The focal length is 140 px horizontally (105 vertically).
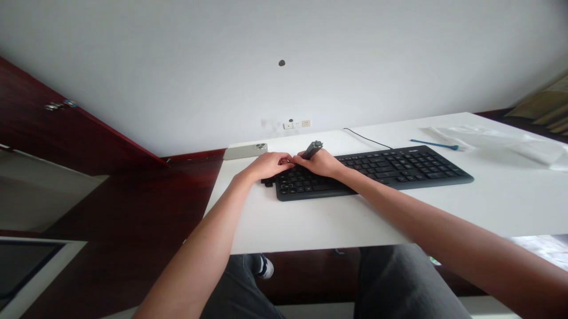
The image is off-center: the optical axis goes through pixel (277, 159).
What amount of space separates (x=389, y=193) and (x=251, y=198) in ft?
0.935

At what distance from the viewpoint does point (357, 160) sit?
37.0 centimetres

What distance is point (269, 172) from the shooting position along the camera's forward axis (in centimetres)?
32.9

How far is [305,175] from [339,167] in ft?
0.296

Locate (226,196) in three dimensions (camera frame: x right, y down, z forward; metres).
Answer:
(-0.103, 0.101, 0.280)

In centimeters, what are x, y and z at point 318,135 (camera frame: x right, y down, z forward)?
(15.8, -11.6, 52.1)

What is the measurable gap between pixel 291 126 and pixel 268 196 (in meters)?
1.182

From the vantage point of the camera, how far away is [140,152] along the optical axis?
5.104 feet

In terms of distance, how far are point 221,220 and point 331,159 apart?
0.275m

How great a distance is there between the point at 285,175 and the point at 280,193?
0.066 meters

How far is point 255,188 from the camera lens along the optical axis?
14.48 inches

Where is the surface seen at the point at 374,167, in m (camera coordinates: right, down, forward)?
(0.246, 0.030, 0.343)

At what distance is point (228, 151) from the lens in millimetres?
515

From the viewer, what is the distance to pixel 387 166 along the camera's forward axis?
1.121 ft

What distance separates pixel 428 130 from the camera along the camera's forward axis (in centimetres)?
43.8

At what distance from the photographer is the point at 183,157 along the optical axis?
179.2 centimetres

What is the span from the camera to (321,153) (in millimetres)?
322

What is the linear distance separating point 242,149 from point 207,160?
1638 mm
